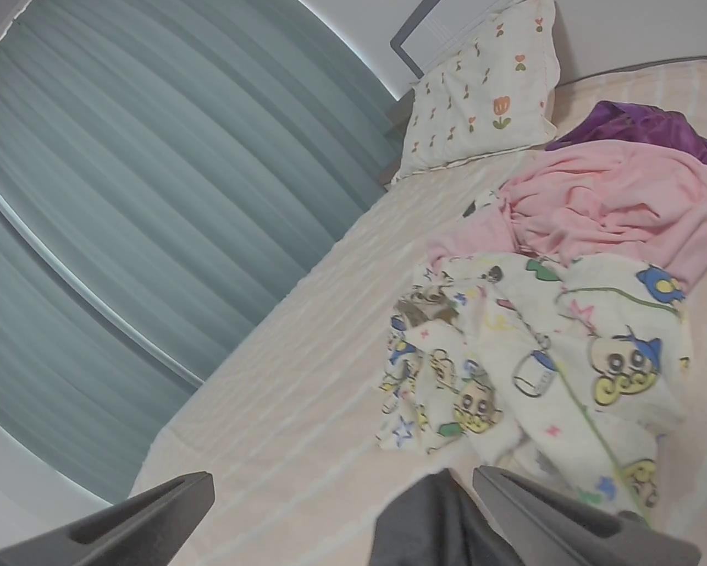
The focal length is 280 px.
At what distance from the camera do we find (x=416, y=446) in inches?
8.63

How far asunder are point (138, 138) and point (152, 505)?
1.60 metres

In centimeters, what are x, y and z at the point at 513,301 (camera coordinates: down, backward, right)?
(1.1, -20.8, 12.5)

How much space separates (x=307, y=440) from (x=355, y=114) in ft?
4.84

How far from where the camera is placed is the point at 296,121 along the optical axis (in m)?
1.29

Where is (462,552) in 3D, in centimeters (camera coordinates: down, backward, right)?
(16.3, -12.3, 7.3)

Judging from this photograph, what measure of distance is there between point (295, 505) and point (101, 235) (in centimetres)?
154.0

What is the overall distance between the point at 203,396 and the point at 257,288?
0.62 metres

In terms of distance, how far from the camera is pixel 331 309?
0.64 m

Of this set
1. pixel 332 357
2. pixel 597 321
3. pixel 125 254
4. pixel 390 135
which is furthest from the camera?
pixel 390 135

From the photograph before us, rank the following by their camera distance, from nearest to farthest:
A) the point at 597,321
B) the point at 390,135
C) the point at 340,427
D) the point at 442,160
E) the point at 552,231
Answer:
the point at 597,321 < the point at 552,231 < the point at 340,427 < the point at 442,160 < the point at 390,135

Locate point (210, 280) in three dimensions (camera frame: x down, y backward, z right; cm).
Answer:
(-2.7, -131.7, -70.1)

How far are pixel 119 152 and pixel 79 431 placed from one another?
172.1 centimetres

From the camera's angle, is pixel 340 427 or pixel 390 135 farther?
pixel 390 135

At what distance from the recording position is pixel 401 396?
269mm

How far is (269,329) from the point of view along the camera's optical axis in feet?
2.97

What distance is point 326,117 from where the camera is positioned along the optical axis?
1326mm

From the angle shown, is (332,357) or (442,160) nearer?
(332,357)

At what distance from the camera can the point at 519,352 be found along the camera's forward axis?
16.4cm

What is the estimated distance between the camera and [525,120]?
0.51 m

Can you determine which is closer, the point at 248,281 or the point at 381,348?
the point at 381,348

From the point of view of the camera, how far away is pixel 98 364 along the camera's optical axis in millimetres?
1197

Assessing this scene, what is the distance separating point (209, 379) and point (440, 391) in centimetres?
110.7
